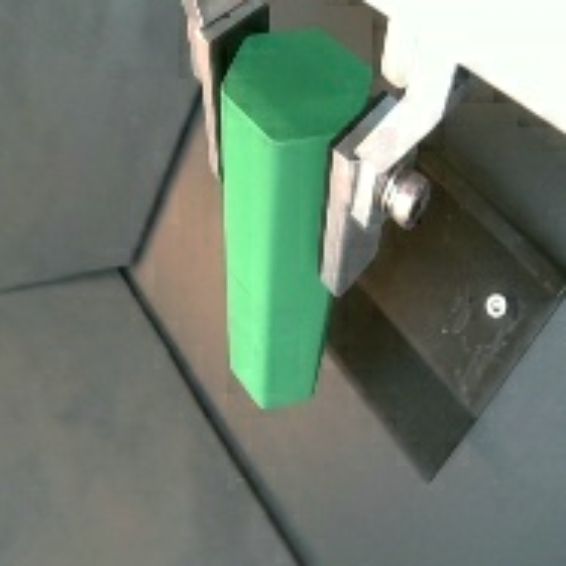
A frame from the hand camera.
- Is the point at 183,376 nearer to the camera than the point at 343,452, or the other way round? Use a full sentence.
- When the point at 343,452 and the point at 183,376 are compared by distance to the camera, the closer is the point at 343,452.
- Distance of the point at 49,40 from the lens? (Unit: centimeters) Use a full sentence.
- Measured from the camera, the point at 49,40 is 36.1cm away.
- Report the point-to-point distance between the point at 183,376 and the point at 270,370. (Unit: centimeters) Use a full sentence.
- The real-world distance between the point at 183,376 and the point at 270,370 is approximately 25.2cm.
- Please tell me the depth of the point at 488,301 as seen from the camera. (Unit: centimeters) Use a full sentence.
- From where the picture was taken, the point at 488,301 is about 25.9cm away.
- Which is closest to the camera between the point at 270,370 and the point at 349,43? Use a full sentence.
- Between the point at 270,370 and the point at 349,43, the one that comes first in depth is the point at 270,370.
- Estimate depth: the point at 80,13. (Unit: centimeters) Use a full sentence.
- The camera sees the point at 80,13 at a depth of 35.4cm.
